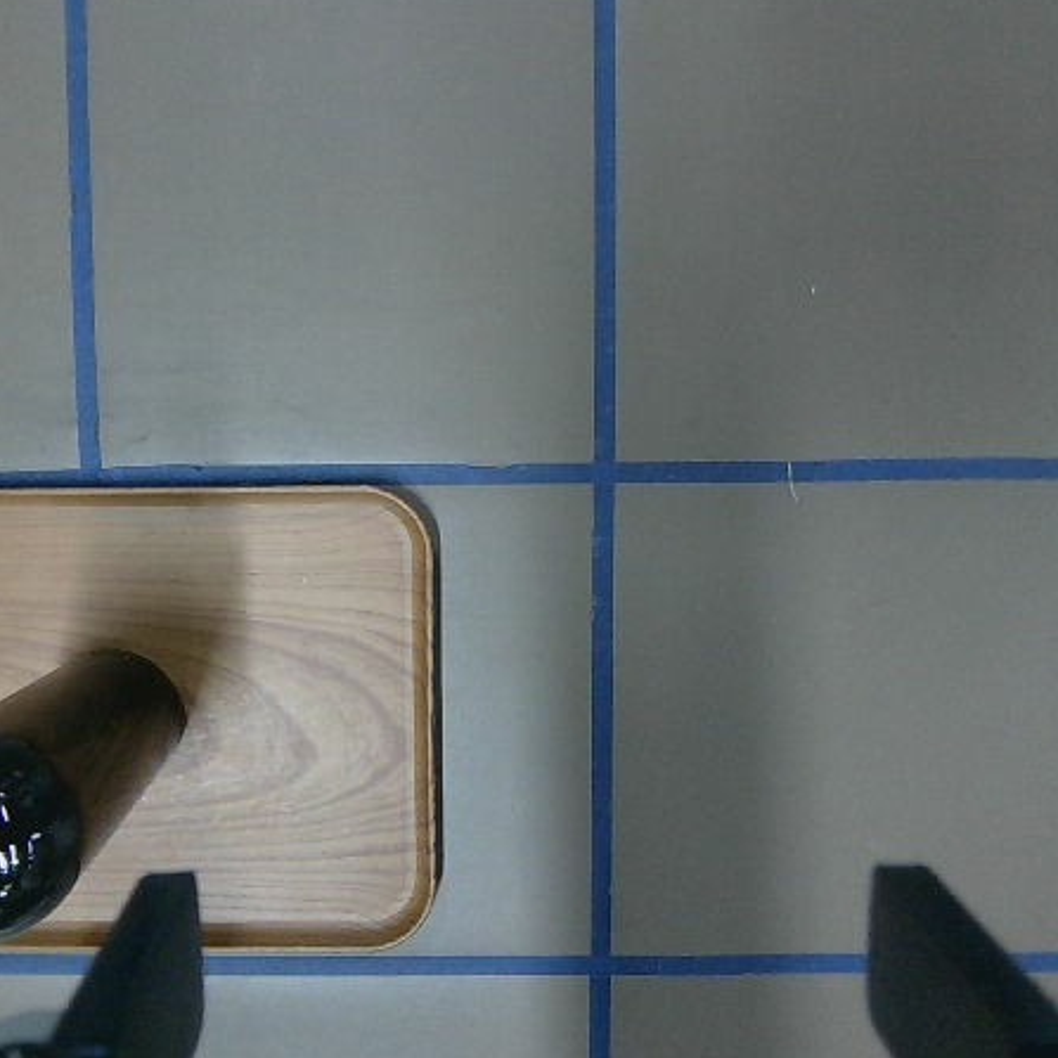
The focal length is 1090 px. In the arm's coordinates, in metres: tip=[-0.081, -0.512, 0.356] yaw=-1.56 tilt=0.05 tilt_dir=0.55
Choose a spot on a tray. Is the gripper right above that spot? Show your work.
Tray: pixel (280, 602)
Going straight down, the gripper lands at: (486, 570)
Gap right in the picture ≈ -0.099 m
Gap up in the picture ≈ -0.014 m
Picture right, in the arm's axes = (cos(yaw), sin(yaw)) = (cos(-1.56), sin(-1.56)) = (0.011, -1.000)
Picture up, in the arm's axes = (-sin(yaw), cos(yaw)) = (1.000, 0.011)
Move = gap right · picture right + gap up · picture up = -0.099 · (0.011, -1.000) + (-0.014) · (1.000, 0.011) = (-0.015, 0.099) m
Goal = tip + move = (-0.081, -0.512) + (-0.015, 0.099) = (-0.096, -0.413) m
Distance to move = √((-0.015)² + 0.099²) = 0.100 m
Lined up (within 0.02 m)? 0.100 ≥ 0.02, so no
